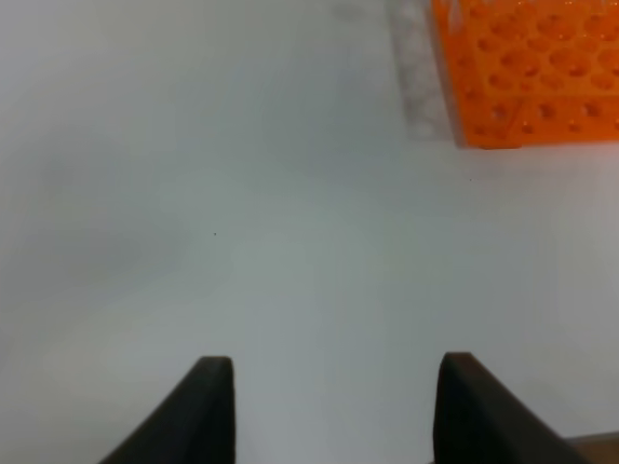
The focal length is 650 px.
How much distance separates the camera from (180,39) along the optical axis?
53.1 centimetres

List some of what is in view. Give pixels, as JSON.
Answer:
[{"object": "brown strip", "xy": [616, 459]}]

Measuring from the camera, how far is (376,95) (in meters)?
0.515

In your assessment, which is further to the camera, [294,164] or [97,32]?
[97,32]

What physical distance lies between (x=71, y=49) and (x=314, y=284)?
0.897ft

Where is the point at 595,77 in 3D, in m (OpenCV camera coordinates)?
(0.212, -0.115, 0.488)

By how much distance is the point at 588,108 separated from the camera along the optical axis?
1.612ft

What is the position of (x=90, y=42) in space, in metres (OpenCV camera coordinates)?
(-0.171, -0.148, 0.521)

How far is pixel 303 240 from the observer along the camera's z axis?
1.436 ft

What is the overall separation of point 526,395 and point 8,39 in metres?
0.455

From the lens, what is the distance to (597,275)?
0.441 metres

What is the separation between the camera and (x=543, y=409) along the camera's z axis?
0.118 metres

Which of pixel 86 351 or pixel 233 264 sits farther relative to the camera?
pixel 233 264

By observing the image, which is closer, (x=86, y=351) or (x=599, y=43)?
(x=86, y=351)

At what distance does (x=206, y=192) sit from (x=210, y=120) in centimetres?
6.6

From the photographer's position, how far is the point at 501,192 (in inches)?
18.61

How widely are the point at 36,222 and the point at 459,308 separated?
0.911 feet

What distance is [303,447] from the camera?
363 mm
